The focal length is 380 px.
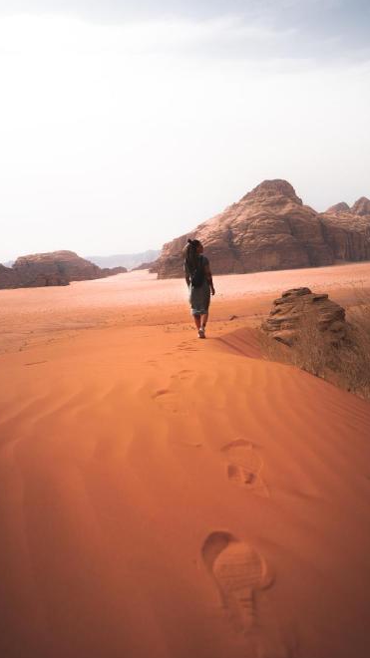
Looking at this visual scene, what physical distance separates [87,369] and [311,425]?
7.34ft

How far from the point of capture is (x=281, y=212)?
54322 mm

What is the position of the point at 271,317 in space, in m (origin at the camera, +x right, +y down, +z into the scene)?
(2.05, -0.29, 8.88)

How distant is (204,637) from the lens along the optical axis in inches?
47.1

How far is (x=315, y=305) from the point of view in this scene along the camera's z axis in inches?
322

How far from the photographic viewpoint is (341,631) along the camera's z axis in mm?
1251

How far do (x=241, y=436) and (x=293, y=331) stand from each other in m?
5.52

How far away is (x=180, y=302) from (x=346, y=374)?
614 inches

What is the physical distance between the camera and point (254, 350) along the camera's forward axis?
276 inches

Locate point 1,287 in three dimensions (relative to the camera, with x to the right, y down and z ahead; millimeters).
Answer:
(-22293, -5271, 47775)

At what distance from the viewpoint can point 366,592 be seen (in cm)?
140

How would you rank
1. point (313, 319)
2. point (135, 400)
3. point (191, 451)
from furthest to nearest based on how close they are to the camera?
1. point (313, 319)
2. point (135, 400)
3. point (191, 451)

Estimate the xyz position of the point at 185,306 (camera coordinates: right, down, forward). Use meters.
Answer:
(0.03, -1.09, 17.64)

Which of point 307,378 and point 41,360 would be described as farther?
point 41,360

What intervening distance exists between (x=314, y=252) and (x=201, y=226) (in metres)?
19.1

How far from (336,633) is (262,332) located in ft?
23.0

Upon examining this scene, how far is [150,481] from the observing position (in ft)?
6.16

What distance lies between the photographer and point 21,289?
1609 inches

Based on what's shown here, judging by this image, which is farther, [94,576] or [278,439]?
[278,439]

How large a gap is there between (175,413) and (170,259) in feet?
163

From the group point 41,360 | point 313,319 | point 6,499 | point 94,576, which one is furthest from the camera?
point 313,319

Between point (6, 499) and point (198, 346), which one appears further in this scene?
point (198, 346)

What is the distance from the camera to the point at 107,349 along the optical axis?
20.4 feet
